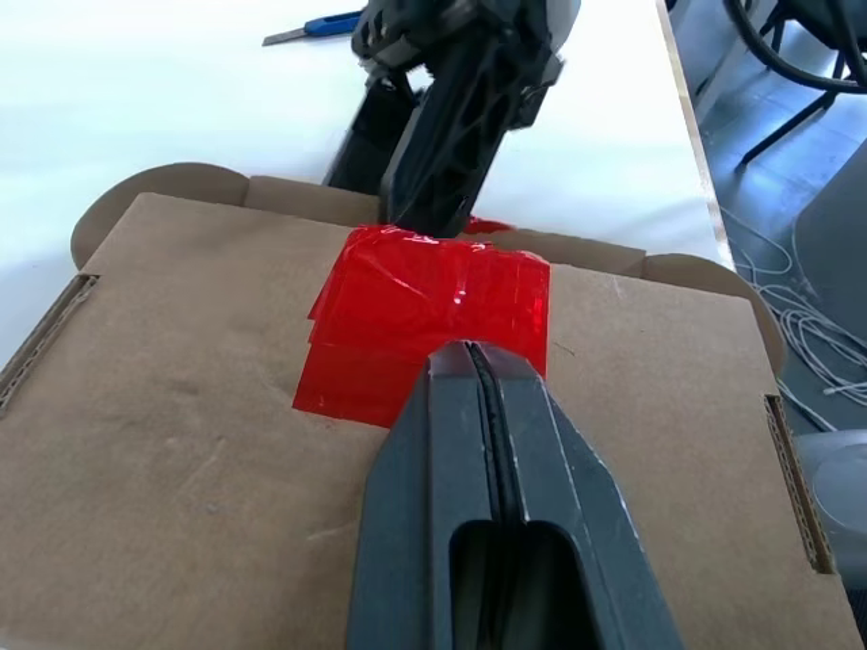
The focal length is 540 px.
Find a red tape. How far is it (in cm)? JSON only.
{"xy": [419, 317], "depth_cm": 11.3}
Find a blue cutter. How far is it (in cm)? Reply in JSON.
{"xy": [316, 26], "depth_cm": 32.6}
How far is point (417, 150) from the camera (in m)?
0.142
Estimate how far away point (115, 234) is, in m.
0.130
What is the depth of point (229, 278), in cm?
12.2
